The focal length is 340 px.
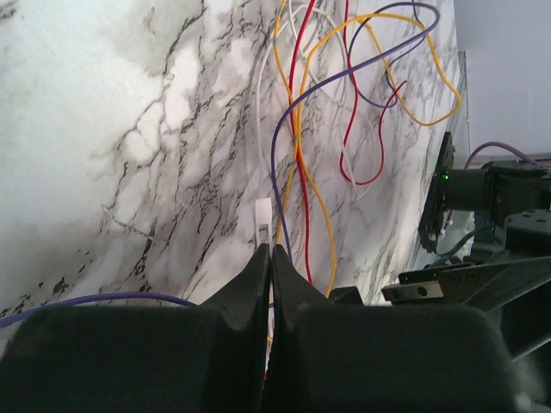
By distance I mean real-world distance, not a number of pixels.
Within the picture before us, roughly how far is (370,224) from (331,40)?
15.7 centimetres

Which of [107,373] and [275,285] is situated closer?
[107,373]

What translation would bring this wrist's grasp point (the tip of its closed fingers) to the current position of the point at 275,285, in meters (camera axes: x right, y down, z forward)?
(0.007, 0.004, -0.052)

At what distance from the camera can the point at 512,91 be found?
0.66 meters

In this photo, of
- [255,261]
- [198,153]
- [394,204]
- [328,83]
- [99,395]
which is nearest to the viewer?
[99,395]

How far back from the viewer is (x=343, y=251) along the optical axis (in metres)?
0.26

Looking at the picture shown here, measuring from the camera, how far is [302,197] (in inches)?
8.13

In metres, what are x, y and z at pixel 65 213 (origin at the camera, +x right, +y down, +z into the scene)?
(-0.063, 0.002, 0.101)

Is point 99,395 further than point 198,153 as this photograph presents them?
No

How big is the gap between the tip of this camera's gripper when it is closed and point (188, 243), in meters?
0.03

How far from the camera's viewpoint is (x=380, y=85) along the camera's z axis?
0.30 metres

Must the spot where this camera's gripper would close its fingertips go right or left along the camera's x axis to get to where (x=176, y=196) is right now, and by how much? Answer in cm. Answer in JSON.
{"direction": "left", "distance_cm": 3.2}

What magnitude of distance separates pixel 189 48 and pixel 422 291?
18.4 centimetres

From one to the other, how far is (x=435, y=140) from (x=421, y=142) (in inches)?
2.96

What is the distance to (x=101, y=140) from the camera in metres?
0.11

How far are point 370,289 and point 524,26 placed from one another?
0.58m

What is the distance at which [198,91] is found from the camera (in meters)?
0.14

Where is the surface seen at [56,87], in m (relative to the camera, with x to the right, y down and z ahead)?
(-0.063, -0.035, 0.096)

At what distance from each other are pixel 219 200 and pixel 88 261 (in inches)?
2.37

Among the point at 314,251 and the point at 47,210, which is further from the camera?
the point at 314,251

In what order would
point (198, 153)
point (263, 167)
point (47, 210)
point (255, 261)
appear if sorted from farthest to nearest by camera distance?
point (263, 167), point (198, 153), point (255, 261), point (47, 210)

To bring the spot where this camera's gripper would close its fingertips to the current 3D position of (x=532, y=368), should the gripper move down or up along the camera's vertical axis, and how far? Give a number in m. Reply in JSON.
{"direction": "down", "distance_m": 0.045}

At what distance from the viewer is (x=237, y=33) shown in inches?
6.00

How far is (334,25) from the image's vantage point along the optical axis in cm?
22.3

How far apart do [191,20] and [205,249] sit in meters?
0.09

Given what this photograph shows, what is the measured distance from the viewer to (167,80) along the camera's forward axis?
0.412 ft

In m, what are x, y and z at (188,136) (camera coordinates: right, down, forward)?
(-0.035, -0.029, 0.135)
